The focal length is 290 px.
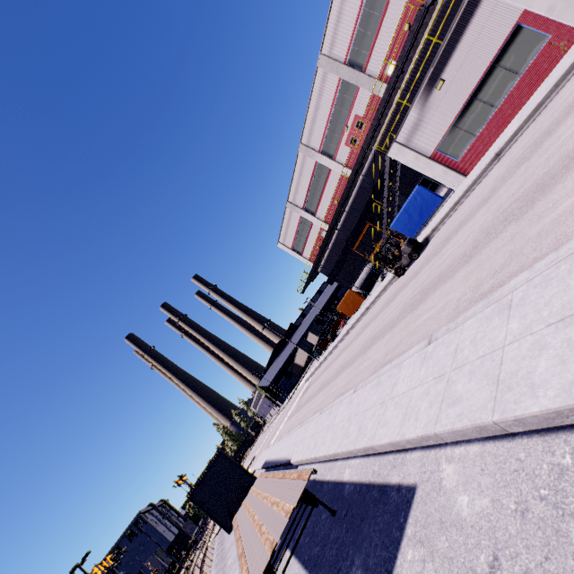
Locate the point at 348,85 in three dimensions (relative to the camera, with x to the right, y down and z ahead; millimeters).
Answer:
(5388, -17660, 25172)

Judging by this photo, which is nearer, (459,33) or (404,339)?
(404,339)

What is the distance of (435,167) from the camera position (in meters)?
18.1

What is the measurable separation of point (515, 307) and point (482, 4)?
16161mm

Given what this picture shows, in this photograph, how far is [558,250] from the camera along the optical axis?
4.45 m

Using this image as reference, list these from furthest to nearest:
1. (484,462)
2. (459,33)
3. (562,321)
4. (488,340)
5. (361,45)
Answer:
1. (361,45)
2. (459,33)
3. (488,340)
4. (484,462)
5. (562,321)

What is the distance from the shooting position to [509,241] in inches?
276

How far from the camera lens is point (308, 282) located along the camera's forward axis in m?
41.8

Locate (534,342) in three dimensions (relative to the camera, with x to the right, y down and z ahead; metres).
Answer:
(3.27, 0.73, 3.79)

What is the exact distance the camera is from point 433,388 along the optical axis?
557 cm

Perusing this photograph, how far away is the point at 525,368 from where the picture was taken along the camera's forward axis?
3.67 meters

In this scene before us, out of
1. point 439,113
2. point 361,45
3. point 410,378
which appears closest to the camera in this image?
point 410,378

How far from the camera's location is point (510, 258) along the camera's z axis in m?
6.44

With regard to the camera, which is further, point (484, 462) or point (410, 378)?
point (410, 378)

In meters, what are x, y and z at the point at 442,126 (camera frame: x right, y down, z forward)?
(9.01, -9.33, 16.62)

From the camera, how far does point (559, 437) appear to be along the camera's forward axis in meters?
3.26

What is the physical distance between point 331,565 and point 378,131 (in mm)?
29118

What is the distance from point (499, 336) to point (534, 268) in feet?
4.33

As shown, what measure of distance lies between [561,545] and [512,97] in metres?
18.7

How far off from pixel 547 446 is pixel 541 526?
0.84 m

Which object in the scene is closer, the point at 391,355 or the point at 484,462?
the point at 484,462

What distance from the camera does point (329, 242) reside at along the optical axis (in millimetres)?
38344

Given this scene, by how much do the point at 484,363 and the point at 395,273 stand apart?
15.5 meters
